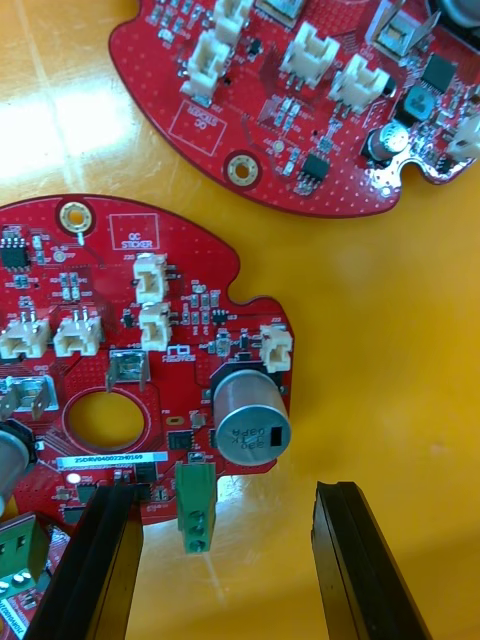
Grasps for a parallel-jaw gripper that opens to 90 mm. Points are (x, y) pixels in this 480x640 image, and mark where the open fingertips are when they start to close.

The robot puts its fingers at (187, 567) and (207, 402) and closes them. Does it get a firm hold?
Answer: No

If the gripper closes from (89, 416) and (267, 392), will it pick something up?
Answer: No

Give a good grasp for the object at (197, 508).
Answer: [[135, 505], [259, 483]]

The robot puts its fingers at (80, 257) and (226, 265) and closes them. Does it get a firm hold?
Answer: Yes

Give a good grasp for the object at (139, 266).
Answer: [[91, 263], [200, 340]]

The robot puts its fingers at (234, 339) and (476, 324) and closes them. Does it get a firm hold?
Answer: No

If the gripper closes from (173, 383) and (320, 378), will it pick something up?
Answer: Yes

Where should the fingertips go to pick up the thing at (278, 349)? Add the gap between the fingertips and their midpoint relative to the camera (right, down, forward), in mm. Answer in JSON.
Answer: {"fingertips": [[164, 384], [329, 378]], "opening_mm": 39, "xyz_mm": [4, 16, 91]}

